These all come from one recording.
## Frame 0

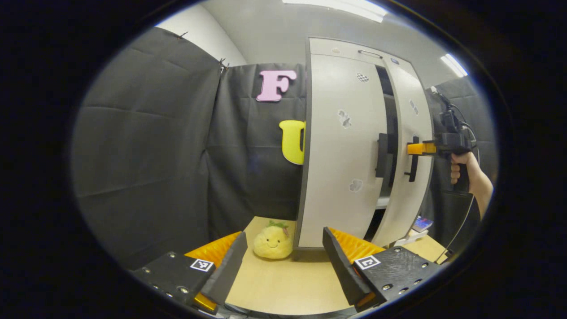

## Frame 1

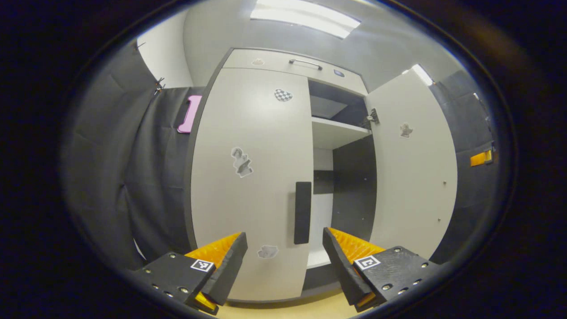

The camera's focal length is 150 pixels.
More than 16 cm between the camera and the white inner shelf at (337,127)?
yes
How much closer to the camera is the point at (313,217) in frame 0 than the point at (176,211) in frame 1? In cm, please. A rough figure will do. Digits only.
15
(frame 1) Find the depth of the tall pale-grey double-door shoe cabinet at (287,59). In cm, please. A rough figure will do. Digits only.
37
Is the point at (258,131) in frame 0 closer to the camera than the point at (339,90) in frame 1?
no
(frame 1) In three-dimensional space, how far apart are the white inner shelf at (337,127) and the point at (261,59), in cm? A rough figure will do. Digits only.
34
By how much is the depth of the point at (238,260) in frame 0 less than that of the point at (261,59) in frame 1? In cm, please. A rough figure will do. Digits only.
25
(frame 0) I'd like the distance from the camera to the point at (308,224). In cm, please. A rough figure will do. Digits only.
44
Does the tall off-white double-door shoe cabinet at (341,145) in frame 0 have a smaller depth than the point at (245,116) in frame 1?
no
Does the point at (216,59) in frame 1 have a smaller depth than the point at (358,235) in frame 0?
no
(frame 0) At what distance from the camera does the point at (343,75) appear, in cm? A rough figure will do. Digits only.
38
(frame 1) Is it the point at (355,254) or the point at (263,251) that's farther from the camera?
point at (263,251)
